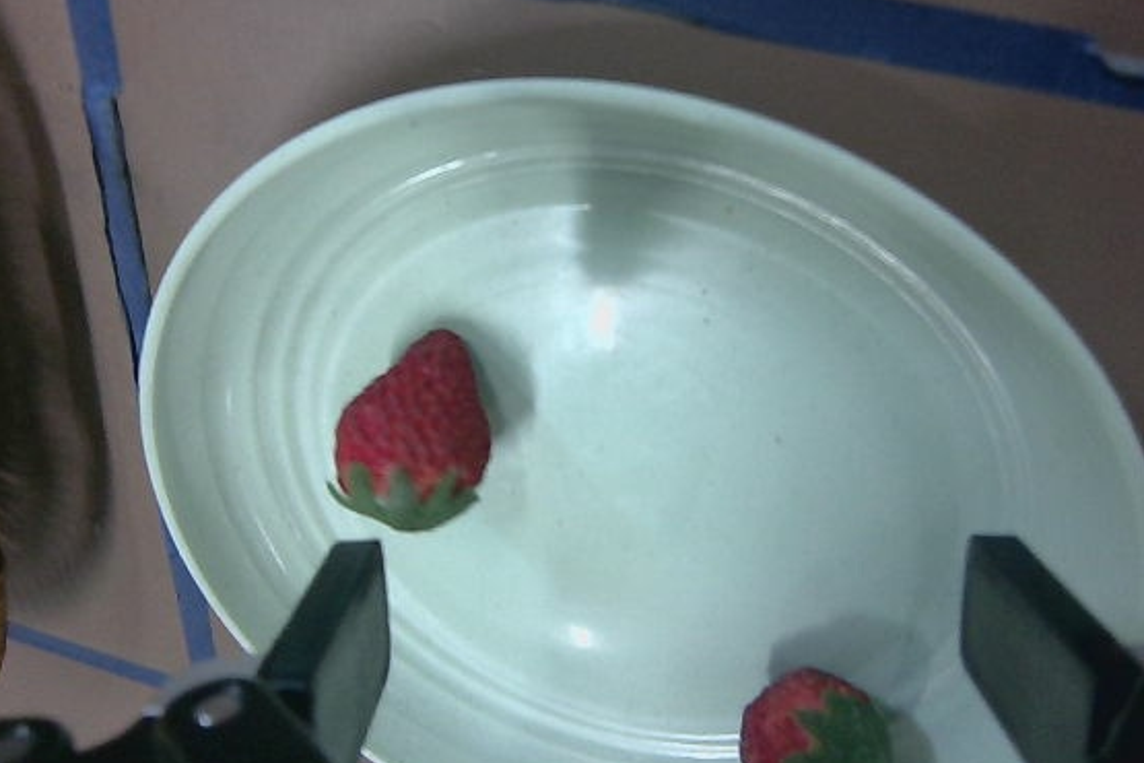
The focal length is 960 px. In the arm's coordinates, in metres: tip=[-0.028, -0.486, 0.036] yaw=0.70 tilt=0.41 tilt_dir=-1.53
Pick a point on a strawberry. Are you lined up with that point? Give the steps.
Strawberry: at (411, 434)
Going straight down, the gripper lands at: (712, 430)
Offset right in the picture ≈ -0.052 m
Offset up in the picture ≈ 0.008 m
Picture right, in the arm's axes = (cos(yaw), sin(yaw)) = (cos(0.70), sin(0.70)) = (0.765, 0.644)
Picture up, in the arm's axes = (-sin(yaw), cos(yaw)) = (-0.644, 0.765)
Move = offset right × picture right + offset up × picture up = -0.052 × (0.765, 0.644) + 0.008 × (-0.644, 0.765) = (-0.045, -0.027) m
Goal = tip + move = (-0.028, -0.486) + (-0.045, -0.027) = (-0.073, -0.513) m
Distance to move = √((-0.045)² + (-0.027)²) = 0.052 m
Lined up (within 0.02 m)? 0.052 ≥ 0.02, so no
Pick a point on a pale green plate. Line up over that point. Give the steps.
Pale green plate: at (767, 382)
Going straight down, the gripper lands at: (712, 430)
Offset right in the picture ≈ 0.010 m
Offset up in the picture ≈ 0.014 m
Picture right, in the arm's axes = (cos(yaw), sin(yaw)) = (cos(0.70), sin(0.70)) = (0.765, 0.644)
Picture up, in the arm's axes = (-sin(yaw), cos(yaw)) = (-0.644, 0.765)
Move = offset right × picture right + offset up × picture up = 0.010 × (0.765, 0.644) + 0.014 × (-0.644, 0.765) = (-0.001, 0.017) m
Goal = tip + move = (-0.028, -0.486) + (-0.001, 0.017) = (-0.029, -0.469) m
Distance to move = √((-0.001)² + 0.017²) = 0.017 m
Lined up before moving (within 0.02 m)? 0.017 < 0.02, so yes
